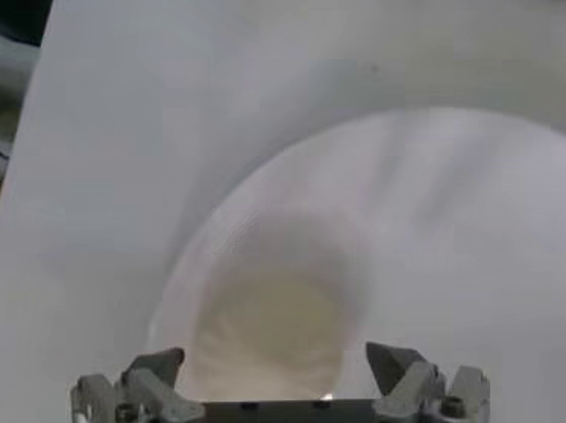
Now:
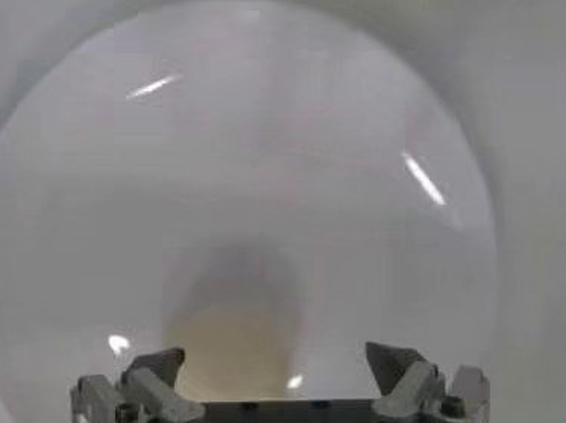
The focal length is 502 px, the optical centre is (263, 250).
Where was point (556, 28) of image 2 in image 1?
out of view
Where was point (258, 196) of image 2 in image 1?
[457, 322]
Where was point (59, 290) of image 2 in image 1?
[228, 399]
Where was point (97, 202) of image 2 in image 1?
[279, 309]
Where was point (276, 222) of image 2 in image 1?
[474, 354]
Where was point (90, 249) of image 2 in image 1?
[265, 359]
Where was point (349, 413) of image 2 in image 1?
on the gripper
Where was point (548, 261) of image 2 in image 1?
out of view
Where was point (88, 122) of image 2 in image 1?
[283, 224]
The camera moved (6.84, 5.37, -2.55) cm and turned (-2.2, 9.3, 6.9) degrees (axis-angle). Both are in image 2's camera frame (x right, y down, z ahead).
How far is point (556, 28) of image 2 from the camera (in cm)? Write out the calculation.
Match in image 1: out of view, so can't triangulate
Depth ≈ 35.0 cm
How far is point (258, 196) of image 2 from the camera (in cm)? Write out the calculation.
Match in image 1: (457, 322)
Lens distortion: small
With the camera's turn undone = (457, 322) rotated by (2.2, -9.3, -6.9) degrees = (373, 282)
Disparity in x = 373 - 258 = 115 px
Pixels from centre = 373 - 263 = 110 px
Depth = (focal length × move right - pixels from centre × move ahead) / disparity = (502 × 6.84 - 110 × (-2.55)) / 115 = (3433.68 - (-280.5)) / 115 = 3714.18 / 115 = 32.3 cm
